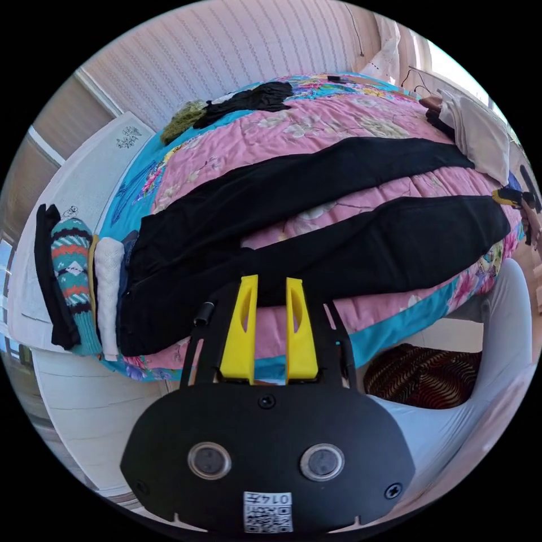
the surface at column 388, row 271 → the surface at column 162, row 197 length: 32.5in
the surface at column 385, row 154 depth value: 12.1in
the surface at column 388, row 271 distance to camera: 9.6in
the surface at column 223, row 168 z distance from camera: 18.3in
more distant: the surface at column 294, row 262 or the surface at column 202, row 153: the surface at column 202, row 153
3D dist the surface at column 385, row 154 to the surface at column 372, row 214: 10.1in
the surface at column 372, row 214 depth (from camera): 10.7in
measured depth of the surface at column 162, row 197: 21.4in
